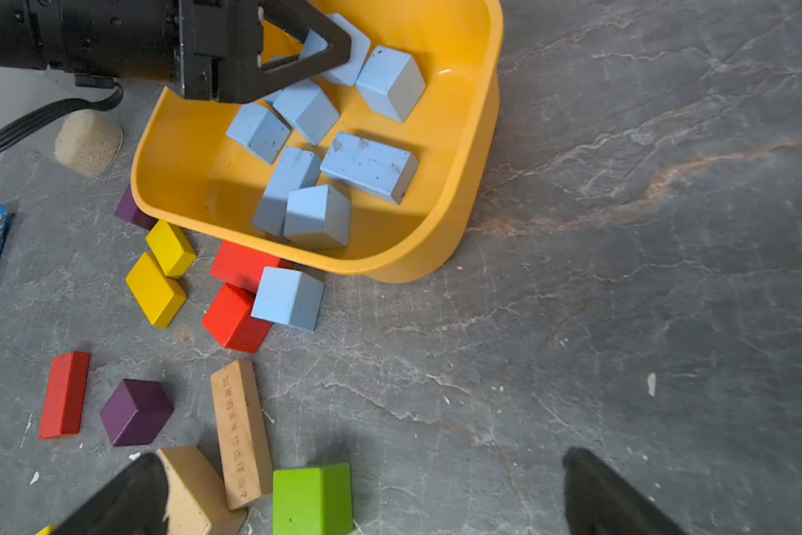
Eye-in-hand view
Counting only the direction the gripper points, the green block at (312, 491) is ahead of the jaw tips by 2.5 inches.
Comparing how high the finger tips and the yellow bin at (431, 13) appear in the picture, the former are lower.
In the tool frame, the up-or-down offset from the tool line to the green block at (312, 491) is 4.0 inches down.
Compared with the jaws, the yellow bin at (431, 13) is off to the right.
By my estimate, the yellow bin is 9.4 inches from the camera.
